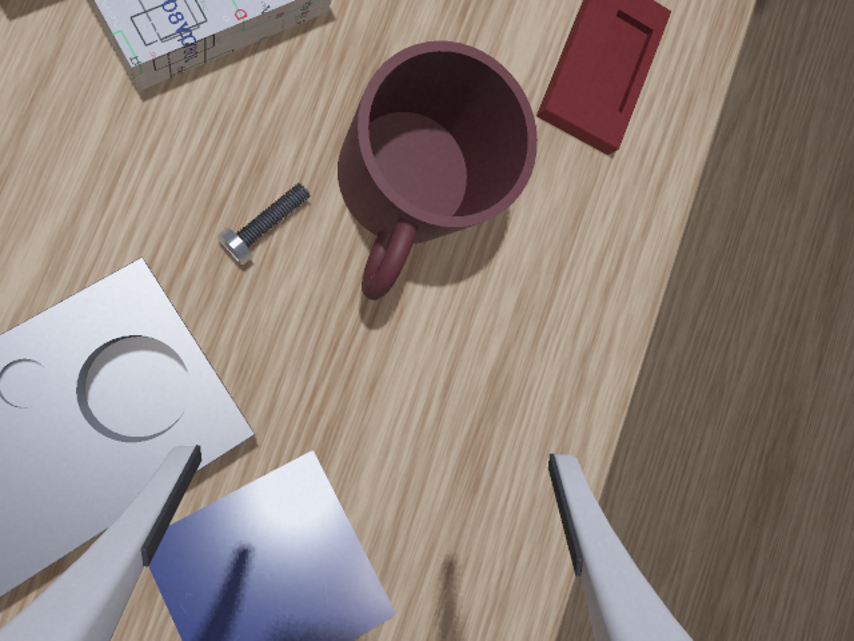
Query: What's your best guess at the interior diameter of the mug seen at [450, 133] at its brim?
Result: About 73 mm.
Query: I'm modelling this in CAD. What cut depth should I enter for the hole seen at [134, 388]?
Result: About 26 mm.
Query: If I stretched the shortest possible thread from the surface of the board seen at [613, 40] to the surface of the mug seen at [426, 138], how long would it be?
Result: About 47 mm.
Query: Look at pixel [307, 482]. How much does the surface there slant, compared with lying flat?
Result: About 15 deg.
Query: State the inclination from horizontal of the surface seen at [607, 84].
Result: About 0 deg.
